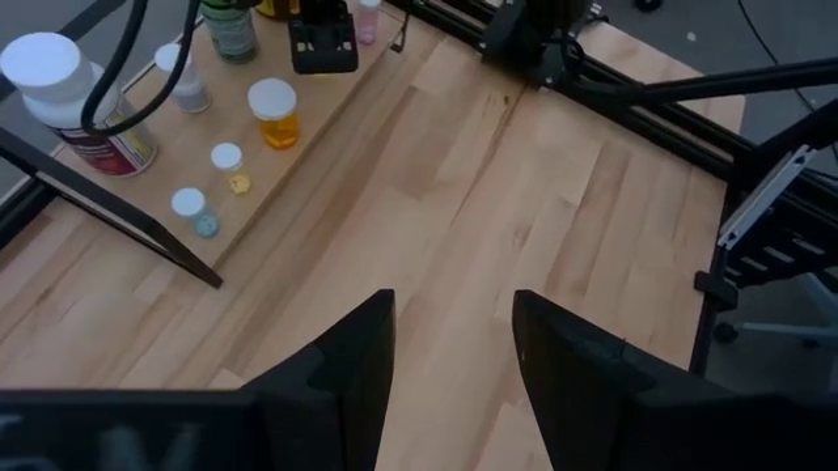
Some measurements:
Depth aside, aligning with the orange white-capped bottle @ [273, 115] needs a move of 15.4cm left and 2.9cm up.
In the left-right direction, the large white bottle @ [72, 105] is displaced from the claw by 28.7cm left.
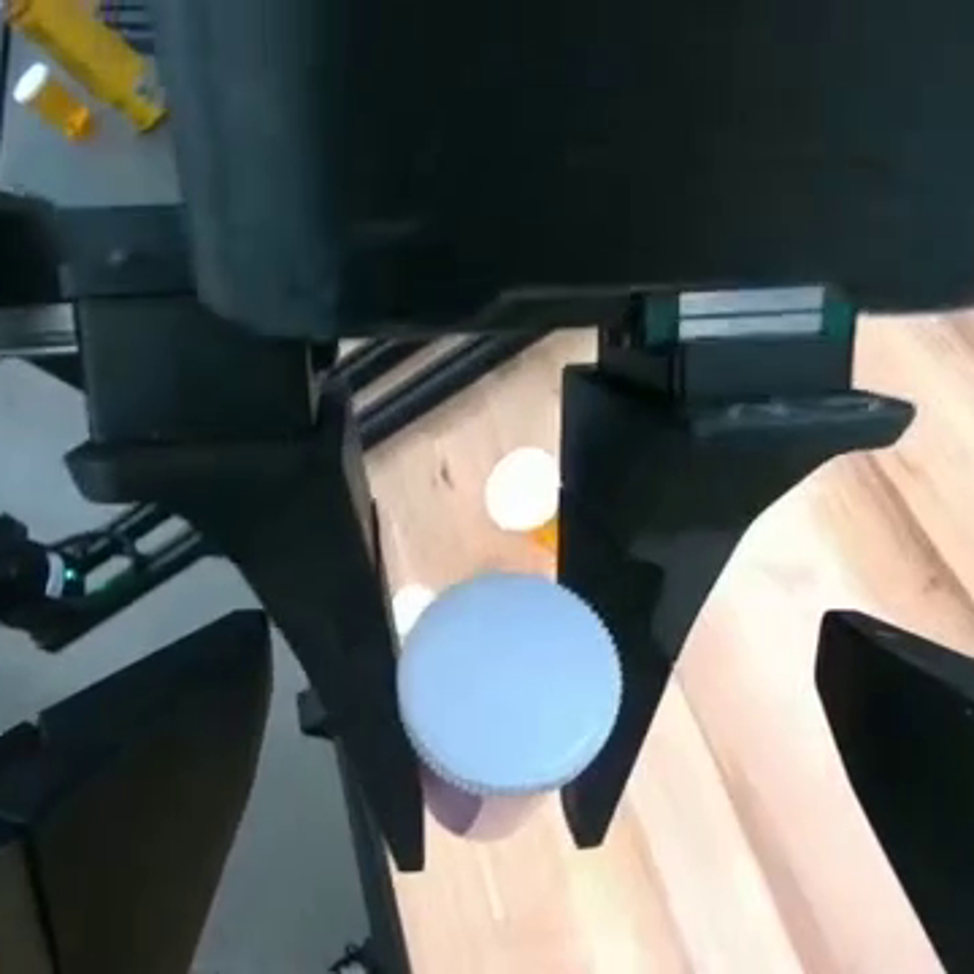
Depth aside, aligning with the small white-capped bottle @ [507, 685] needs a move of 0.6cm left and 0.3cm down.
